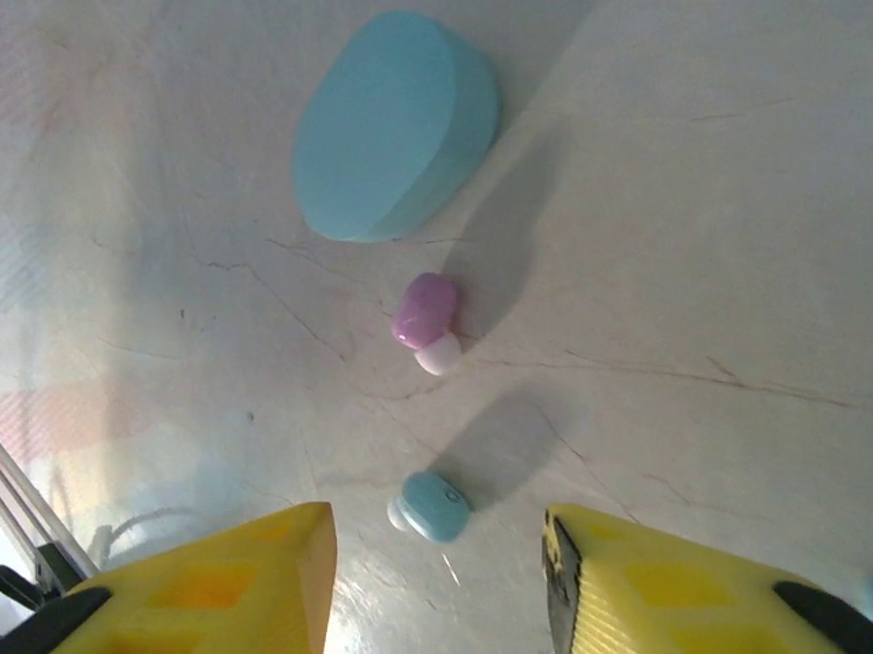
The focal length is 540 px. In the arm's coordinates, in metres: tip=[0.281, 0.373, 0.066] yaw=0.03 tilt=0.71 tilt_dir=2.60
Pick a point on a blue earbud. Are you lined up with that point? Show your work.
Blue earbud: at (434, 504)
Spot straight below the gripper: (561, 450)
Gap right in the image ≈ -0.033 m
Gap up in the image ≈ -0.019 m
Image right, in the arm's axes = (cos(yaw), sin(yaw)) = (cos(0.03), sin(0.03)) = (1.000, 0.030)
Image up, in the arm's axes = (-sin(yaw), cos(yaw)) = (-0.030, 1.000)
Move = gap right * image right + gap up * image up = -0.033 * (1.000, 0.030) + (-0.019) * (-0.030, 1.000) = (-0.032, -0.020) m
Target = tip + move = (0.281, 0.373) + (-0.032, -0.020) = (0.249, 0.353) m
Length of the move = sqrt((-0.032)^2 + (-0.020)^2) = 0.038 m
Lined up (within 0.02 m)? 0.038 >= 0.02, so no
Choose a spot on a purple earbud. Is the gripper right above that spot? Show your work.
Purple earbud: at (427, 320)
Spot straight below the gripper: (561, 450)
Gap right in the image ≈ -0.031 m
Gap up in the image ≈ 0.033 m
Image right, in the arm's axes = (cos(yaw), sin(yaw)) = (cos(0.03), sin(0.03)) = (1.000, 0.030)
Image up, in the arm's axes = (-sin(yaw), cos(yaw)) = (-0.030, 1.000)
Move = gap right * image right + gap up * image up = -0.031 * (1.000, 0.030) + 0.033 * (-0.030, 1.000) = (-0.032, 0.032) m
Target = tip + move = (0.281, 0.373) + (-0.032, 0.032) = (0.249, 0.405) m
Length of the move = sqrt((-0.032)^2 + 0.032^2) = 0.045 m
Lined up (within 0.02 m)? 0.045 >= 0.02, so no
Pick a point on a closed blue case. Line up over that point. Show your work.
Closed blue case: at (396, 123)
Spot straight below the gripper: (561, 450)
Gap right in the image ≈ -0.029 m
Gap up in the image ≈ 0.079 m
Image right, in the arm's axes = (cos(yaw), sin(yaw)) = (cos(0.03), sin(0.03)) = (1.000, 0.030)
Image up, in the arm's axes = (-sin(yaw), cos(yaw)) = (-0.030, 1.000)
Move = gap right * image right + gap up * image up = -0.029 * (1.000, 0.030) + 0.079 * (-0.030, 1.000) = (-0.031, 0.078) m
Target = tip + move = (0.281, 0.373) + (-0.031, 0.078) = (0.250, 0.451) m
Length of the move = sqrt((-0.031)^2 + 0.078^2) = 0.084 m
Already lined up (within 0.02 m)? 0.084 >= 0.02, so no
